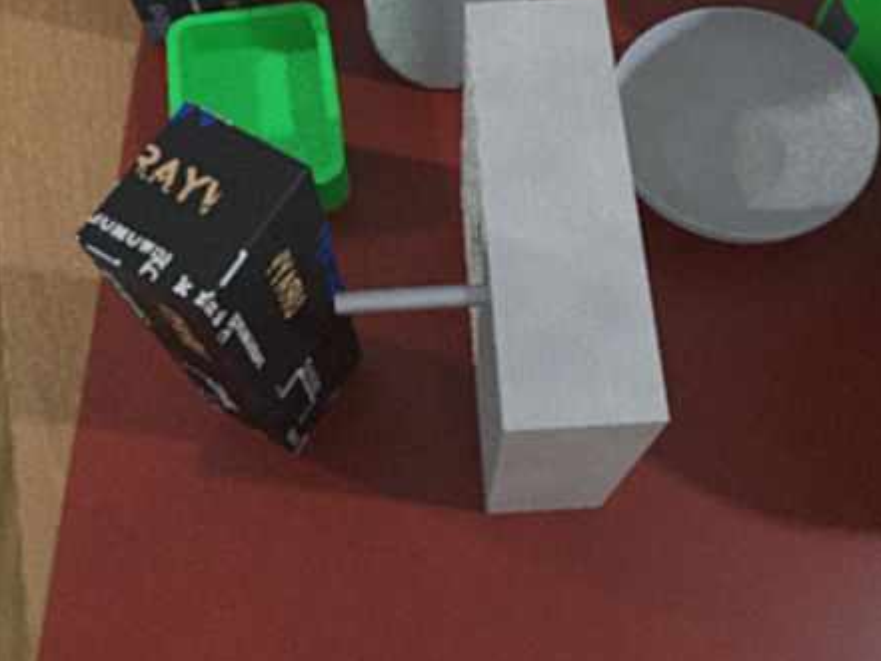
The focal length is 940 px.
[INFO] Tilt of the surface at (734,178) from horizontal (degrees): 0 deg
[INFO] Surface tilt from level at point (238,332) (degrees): 90 deg
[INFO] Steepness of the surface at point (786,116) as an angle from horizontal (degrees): 24 deg
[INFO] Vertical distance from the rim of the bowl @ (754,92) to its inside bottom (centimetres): 3 cm
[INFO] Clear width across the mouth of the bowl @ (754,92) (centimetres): 11 cm
